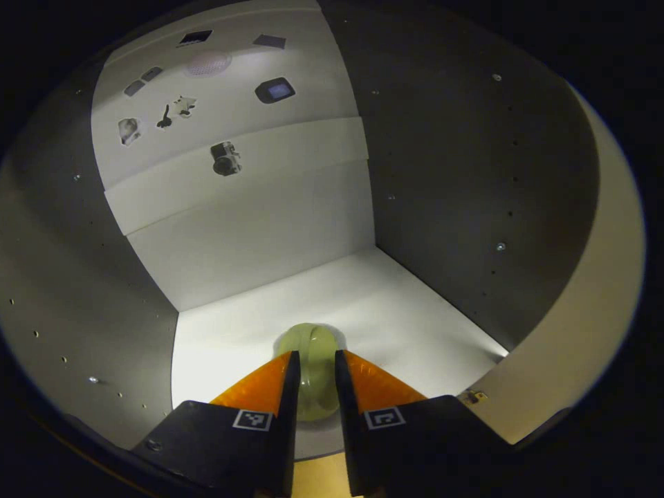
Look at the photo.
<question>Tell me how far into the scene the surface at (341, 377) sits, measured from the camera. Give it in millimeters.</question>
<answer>That's 105 mm.</answer>
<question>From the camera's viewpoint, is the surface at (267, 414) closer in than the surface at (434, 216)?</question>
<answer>Yep.</answer>
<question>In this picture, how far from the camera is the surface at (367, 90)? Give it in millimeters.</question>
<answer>Looks like 216 mm.</answer>
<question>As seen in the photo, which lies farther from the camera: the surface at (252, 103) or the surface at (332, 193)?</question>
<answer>I'd go with the surface at (332, 193).</answer>
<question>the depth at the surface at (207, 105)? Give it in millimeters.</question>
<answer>Estimated at 189 mm.</answer>
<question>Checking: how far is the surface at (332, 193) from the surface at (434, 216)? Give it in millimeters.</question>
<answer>It comes to 151 mm.</answer>
